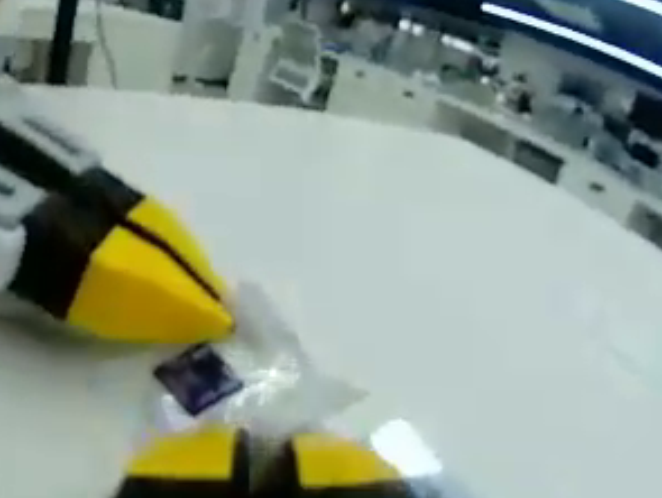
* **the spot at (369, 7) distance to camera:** 5198 millimeters
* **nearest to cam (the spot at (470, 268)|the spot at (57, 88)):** the spot at (470, 268)
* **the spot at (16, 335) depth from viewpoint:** 129 millimeters
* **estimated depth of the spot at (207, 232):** 238 millimeters
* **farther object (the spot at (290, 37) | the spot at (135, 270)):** the spot at (290, 37)
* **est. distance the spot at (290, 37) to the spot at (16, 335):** 3550 millimeters
